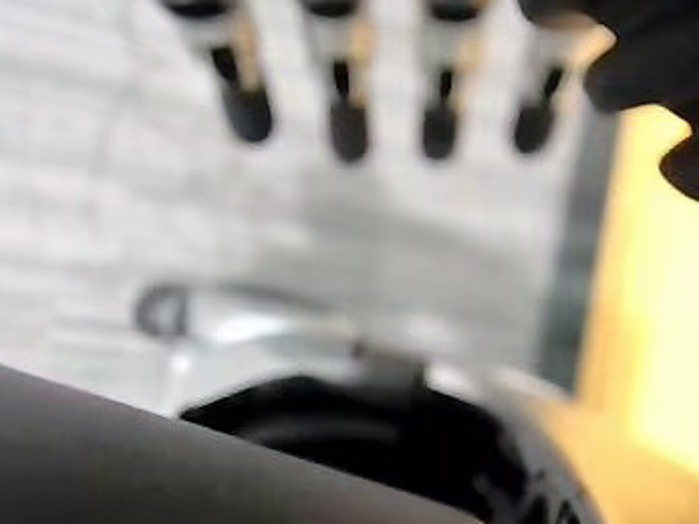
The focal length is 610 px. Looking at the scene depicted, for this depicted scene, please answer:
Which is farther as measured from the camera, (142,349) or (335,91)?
(142,349)

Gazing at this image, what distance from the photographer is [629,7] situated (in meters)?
0.061

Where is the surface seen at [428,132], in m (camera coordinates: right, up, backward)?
(0.022, 0.035, -0.165)

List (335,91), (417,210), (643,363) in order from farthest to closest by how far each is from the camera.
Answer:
(417,210)
(643,363)
(335,91)

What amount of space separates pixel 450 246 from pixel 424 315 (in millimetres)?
78

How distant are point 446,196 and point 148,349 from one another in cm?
33.5

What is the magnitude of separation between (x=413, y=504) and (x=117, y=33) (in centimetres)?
58.7

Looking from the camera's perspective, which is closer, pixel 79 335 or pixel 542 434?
pixel 542 434

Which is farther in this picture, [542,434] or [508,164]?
[508,164]

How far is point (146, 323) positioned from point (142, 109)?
7.72 inches

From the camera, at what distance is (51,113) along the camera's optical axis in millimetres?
546

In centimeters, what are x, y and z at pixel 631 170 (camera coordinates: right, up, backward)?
(23.4, 7.5, -49.8)

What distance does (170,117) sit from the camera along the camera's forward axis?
570 millimetres

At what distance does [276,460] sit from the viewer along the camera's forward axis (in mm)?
63

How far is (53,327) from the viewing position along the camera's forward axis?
1.775 feet

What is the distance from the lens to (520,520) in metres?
0.085

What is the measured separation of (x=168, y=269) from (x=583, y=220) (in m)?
0.453

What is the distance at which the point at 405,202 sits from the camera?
0.628m

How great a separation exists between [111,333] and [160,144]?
0.179 m

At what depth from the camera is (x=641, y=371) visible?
1.503 ft

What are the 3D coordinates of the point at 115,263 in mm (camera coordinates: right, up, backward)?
(-212, -1, -555)

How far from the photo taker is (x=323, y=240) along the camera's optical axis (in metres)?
0.605

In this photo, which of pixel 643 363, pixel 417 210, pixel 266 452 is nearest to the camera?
pixel 266 452
